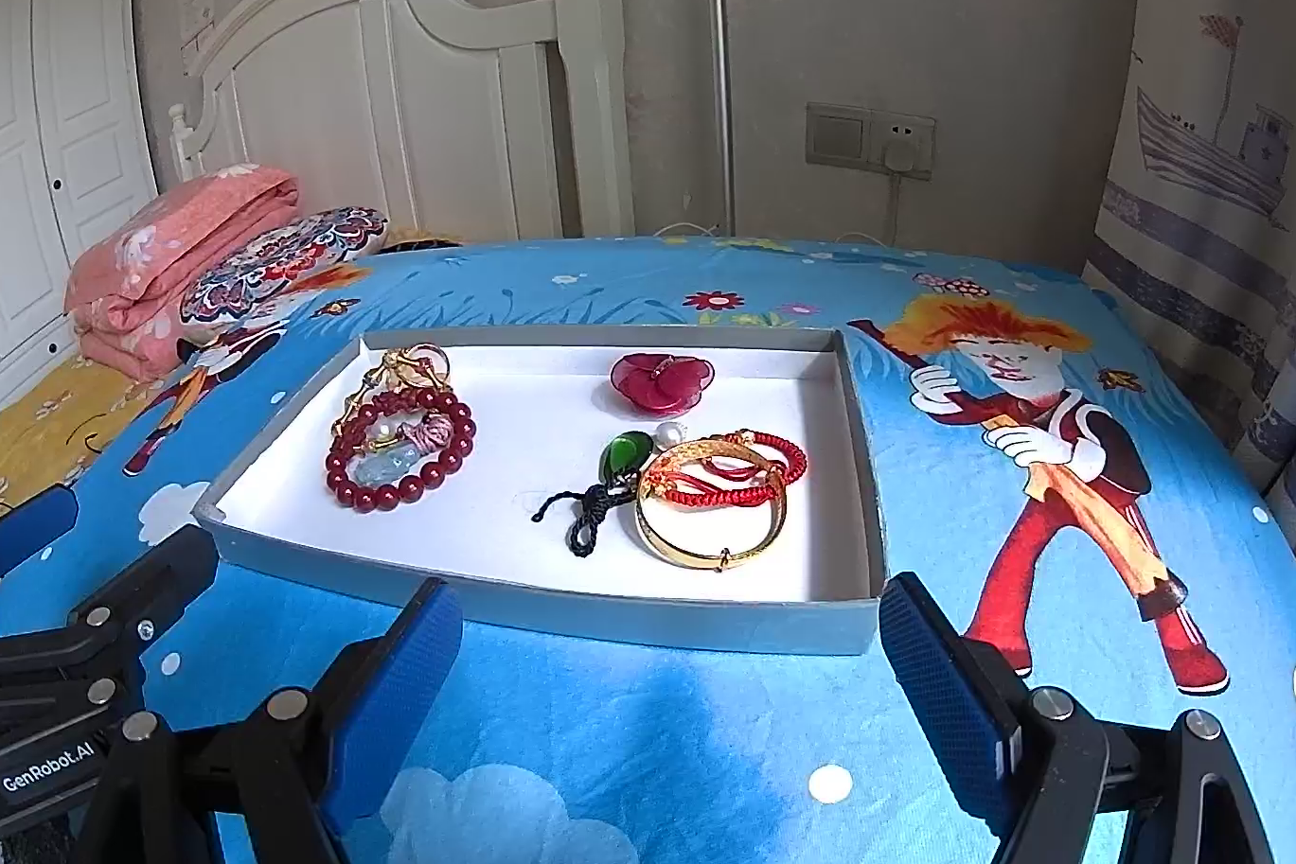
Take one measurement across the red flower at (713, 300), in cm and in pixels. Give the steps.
Physical size ≈ 4.1 cm
Edges: (684, 300), (743, 300)
Size in the image = 743 − 684 = 59 px
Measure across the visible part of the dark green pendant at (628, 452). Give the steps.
Physical size ≈ 2.6 cm
Edges: (600, 465), (652, 442)
Size in the image = √((652 − 600)² + (465 − 442)²) = 57 px
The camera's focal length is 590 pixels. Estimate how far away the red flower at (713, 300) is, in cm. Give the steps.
Distance = focal length × physical size ÷ size in the image = 590 × 4.1 ÷ 59 = 41.0 cm
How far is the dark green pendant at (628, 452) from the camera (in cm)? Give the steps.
Distance = focal length × physical size ÷ size in the image = 590 × 2.6 ÷ 57 = 26.9 cm
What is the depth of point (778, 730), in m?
0.159
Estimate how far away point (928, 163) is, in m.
0.658
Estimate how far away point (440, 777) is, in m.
0.147
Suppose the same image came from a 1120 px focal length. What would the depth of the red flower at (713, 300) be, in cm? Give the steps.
Distance = focal length × physical size ÷ size in the image = 1120 × 4.1 ÷ 59 = 77.8 cm
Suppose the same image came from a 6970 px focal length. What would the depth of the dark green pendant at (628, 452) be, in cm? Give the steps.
Distance = focal length × physical size ÷ size in the image = 6970 × 2.6 ÷ 57 = 317.9 cm
